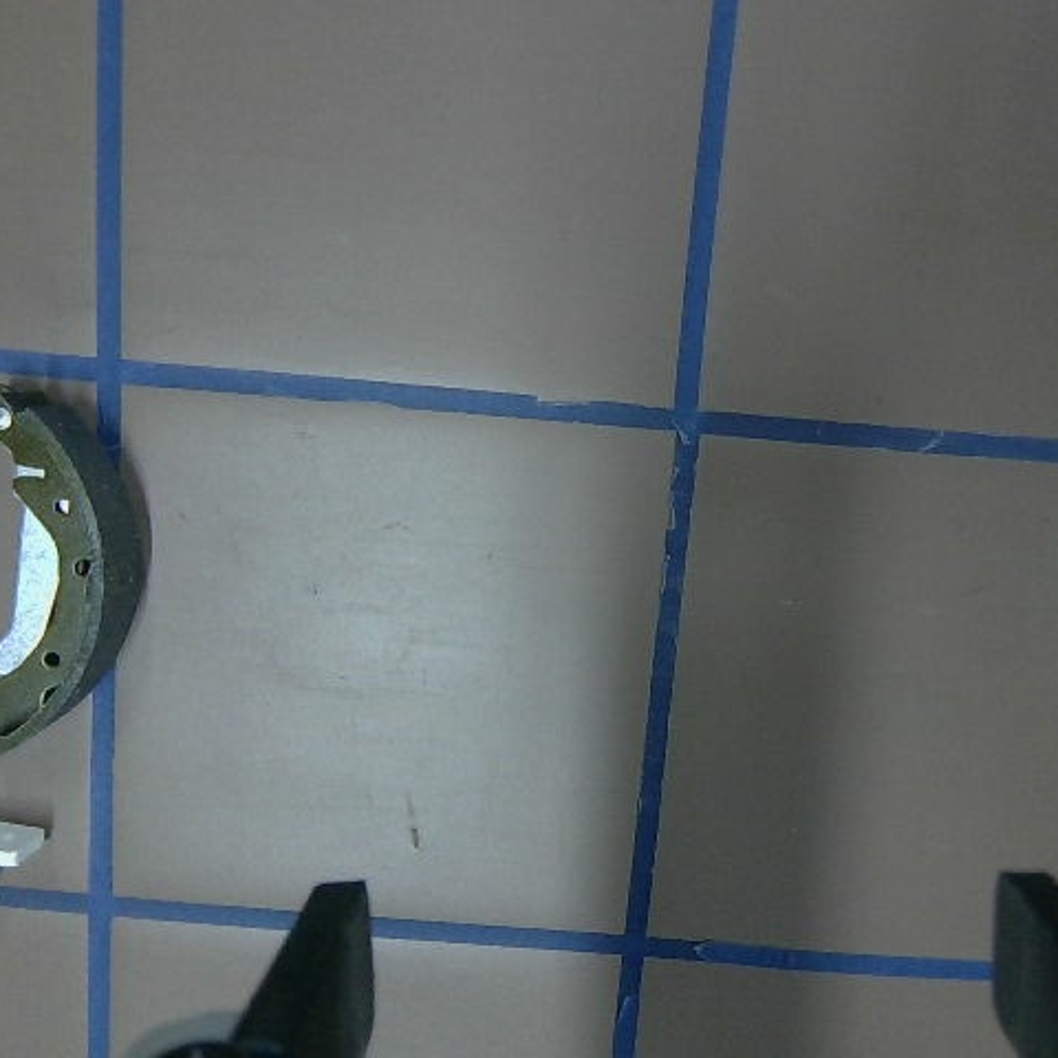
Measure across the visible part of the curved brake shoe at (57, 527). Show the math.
Real size ≈ 13.2 cm
Edges: (34, 731), (71, 412)
Size in the image = sqrt((71 - 34)^2 + (731 - 412)^2) = 321 px
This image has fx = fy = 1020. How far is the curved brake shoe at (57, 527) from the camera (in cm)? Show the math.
Depth = focal length * real size / size in the image = 1020 * 13.2 / 321 = 41.9 cm
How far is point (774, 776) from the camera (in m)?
0.45
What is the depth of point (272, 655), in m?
0.44
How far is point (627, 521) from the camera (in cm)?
43.2
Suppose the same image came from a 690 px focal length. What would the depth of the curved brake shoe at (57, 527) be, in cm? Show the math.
Depth = focal length * real size / size in the image = 690 * 13.2 / 321 = 28.4 cm
